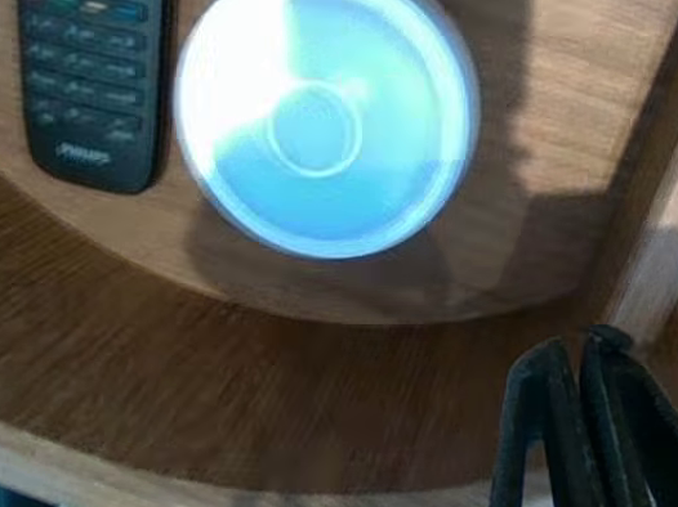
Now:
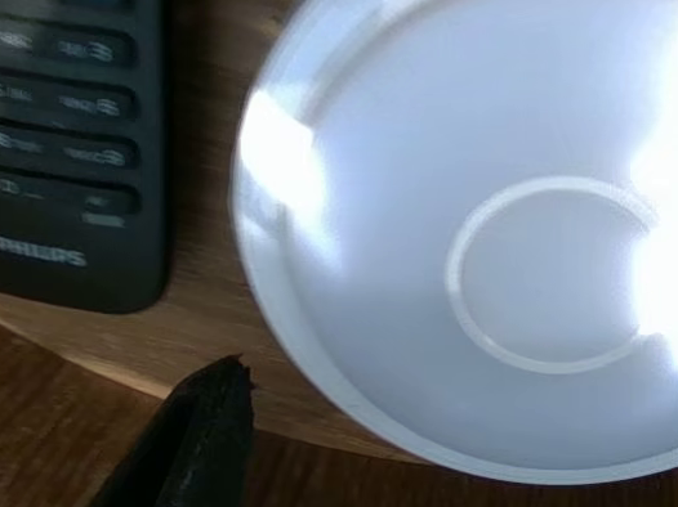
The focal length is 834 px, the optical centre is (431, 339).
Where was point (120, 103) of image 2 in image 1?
[136, 69]
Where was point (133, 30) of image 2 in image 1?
[146, 31]
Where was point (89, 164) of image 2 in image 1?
[118, 102]
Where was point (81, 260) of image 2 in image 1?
[108, 159]
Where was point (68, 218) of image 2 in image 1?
[104, 133]
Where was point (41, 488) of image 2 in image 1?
[70, 292]
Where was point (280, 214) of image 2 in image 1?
[199, 99]
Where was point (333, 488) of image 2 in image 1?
[244, 322]
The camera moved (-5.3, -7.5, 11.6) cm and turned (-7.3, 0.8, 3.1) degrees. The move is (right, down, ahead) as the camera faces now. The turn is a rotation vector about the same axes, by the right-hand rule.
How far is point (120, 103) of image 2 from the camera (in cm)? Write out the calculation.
In image 1: (136, 69)
Lens distortion: small
With the camera's turn undone = (136, 69) rotated by (7.3, -0.8, -3.1) degrees = (90, -38)
Disparity in y = -38 − 103 = -141 px
Pixels from centre = -38 − 339 = -377 px
Depth = (focal length × move down − pixels from centre × move ahead) / disparity = (834 × (-7.5) − (-377) × 11.6) / (-141) = (-6255 − (-4373.2)) / (-141) = -1881.8 / (-141) = 13.3 cm
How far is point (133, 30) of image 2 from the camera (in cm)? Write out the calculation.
In image 1: (146, 31)
Lens distortion: small
With the camera's turn undone = (146, 31) rotated by (7.3, -0.8, -3.1) degrees = (96, -81)
Disparity in y = -81 − 30 = -111 px
Pixels from centre = -81 − 339 = -420 px
Depth = (focal length × move down − pixels from centre × move ahead) / disparity = (834 × (-7.5) − (-420) × 11.6) / (-111) = (-6255 − (-4872)) / (-111) = -1383 / (-111) = 12.5 cm
